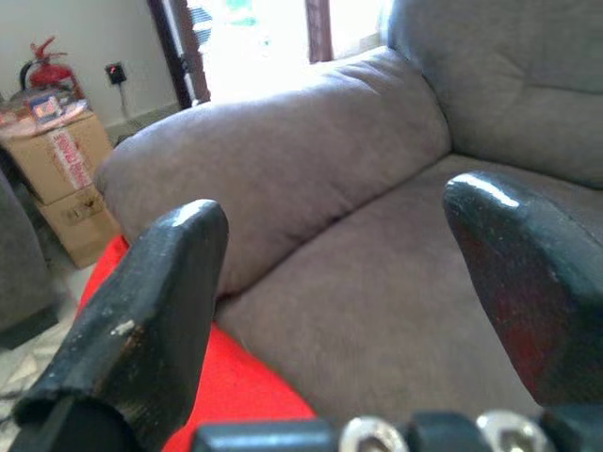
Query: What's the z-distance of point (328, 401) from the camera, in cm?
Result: 35.2 cm.
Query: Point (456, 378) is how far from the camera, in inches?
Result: 13.1 in.
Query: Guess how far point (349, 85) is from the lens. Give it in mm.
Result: 623 mm.
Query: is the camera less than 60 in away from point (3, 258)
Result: Yes.
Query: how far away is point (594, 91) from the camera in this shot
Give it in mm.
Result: 520 mm.
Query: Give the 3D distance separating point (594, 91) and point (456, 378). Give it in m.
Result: 0.451 m.
